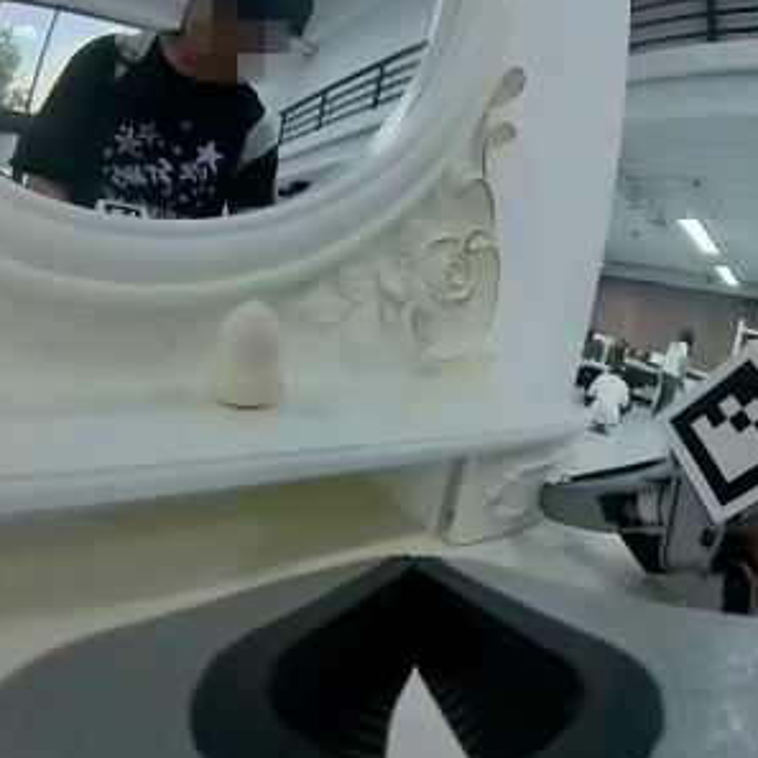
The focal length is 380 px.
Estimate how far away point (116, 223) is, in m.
0.169
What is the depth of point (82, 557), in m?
0.162
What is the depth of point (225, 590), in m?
0.180
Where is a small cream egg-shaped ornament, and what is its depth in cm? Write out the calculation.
Position in the image: (248, 358)
Edge pixels: (210, 354), (282, 354)
Size in pixels = 282 - 210 = 72 px
Real size ≈ 3.9 cm
Depth = focal length · real size / size in pixels = 380 · 3.9 / 72 = 20.6 cm
